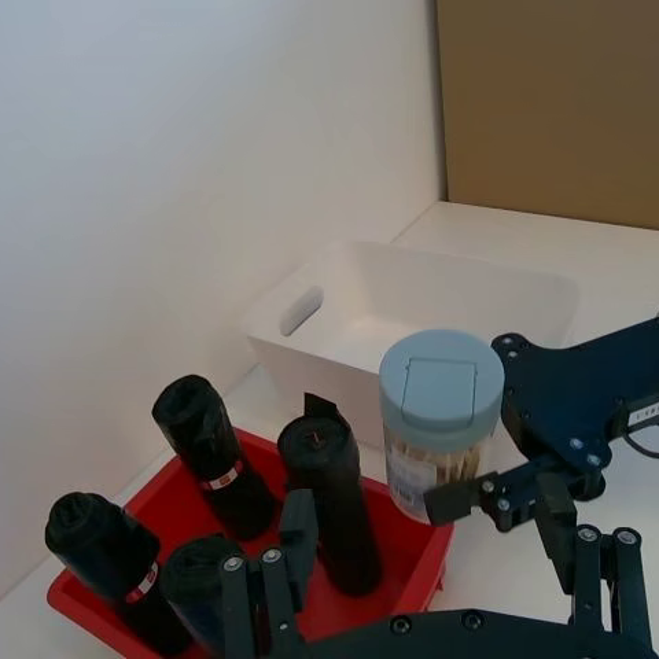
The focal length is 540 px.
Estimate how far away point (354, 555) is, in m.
0.372
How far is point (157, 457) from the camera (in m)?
0.549
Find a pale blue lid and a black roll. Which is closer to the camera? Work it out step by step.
Pale blue lid: pixel (442, 376), depth ≈ 21.2 cm
Black roll: pixel (188, 412), depth ≈ 36.5 cm
Depths: 21.2 < 36.5
Answer: pale blue lid
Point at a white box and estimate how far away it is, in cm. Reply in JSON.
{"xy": [320, 330], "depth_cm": 63.4}
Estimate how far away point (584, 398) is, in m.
0.239
